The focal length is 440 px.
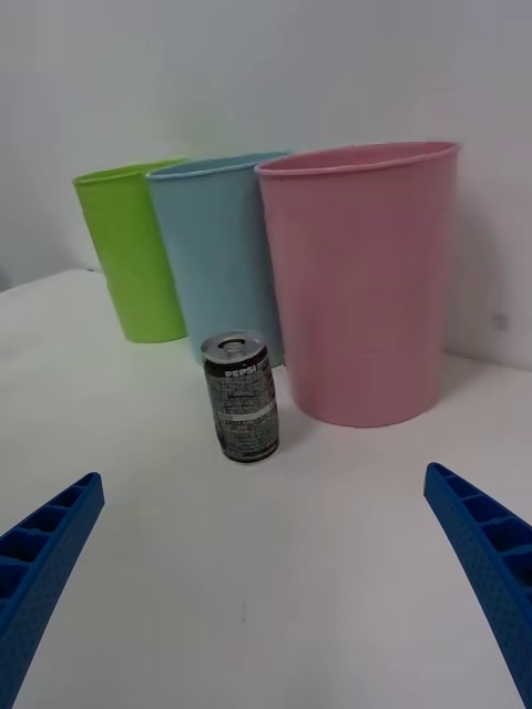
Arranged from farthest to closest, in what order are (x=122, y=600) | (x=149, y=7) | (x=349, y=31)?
(x=149, y=7)
(x=349, y=31)
(x=122, y=600)

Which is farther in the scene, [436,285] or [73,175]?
[73,175]

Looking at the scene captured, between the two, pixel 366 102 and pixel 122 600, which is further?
pixel 366 102

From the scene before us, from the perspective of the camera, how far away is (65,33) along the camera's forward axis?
69.3 centimetres

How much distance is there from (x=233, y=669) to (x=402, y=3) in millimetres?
518

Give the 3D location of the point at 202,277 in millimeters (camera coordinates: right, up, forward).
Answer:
(-62, 84, 457)

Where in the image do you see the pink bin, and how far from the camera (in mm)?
[366,283], 328 mm

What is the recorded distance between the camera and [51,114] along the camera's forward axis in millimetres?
828

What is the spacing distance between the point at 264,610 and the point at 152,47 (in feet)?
2.23

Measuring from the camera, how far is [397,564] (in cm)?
27.5

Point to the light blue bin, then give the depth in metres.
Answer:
(216,250), 0.436 metres

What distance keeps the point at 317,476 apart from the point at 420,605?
121 millimetres

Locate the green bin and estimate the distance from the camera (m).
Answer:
(133, 250), 0.548 m

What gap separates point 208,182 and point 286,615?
0.35m

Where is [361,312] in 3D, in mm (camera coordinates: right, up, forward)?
(78, 35, 341)

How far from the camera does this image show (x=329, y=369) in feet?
1.24

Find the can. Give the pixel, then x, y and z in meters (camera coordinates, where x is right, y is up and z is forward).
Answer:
(242, 396), at (-0.015, -0.030, 0.339)

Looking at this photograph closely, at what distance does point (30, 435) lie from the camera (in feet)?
1.49

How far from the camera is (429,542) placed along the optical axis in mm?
285

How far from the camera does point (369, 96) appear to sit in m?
0.43

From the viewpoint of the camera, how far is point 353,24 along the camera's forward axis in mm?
409
